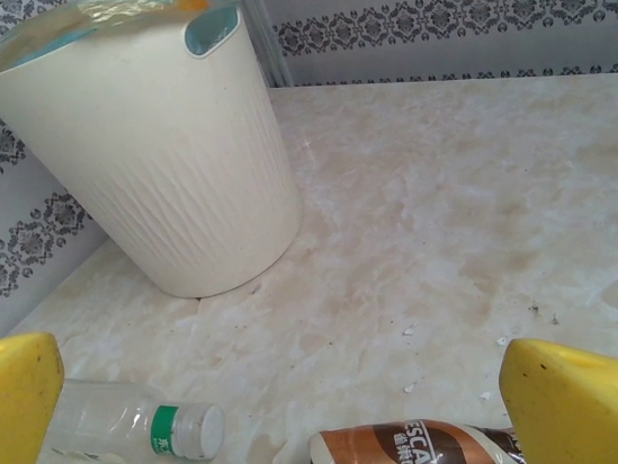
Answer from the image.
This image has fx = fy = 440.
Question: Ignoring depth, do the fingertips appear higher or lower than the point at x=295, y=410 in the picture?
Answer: higher

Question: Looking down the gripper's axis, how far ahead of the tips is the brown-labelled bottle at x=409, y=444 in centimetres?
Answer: 10.0

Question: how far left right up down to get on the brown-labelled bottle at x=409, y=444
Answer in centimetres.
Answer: 7.6 to the right, 17.3 down

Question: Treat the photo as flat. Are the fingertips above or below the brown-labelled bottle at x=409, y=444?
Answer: above

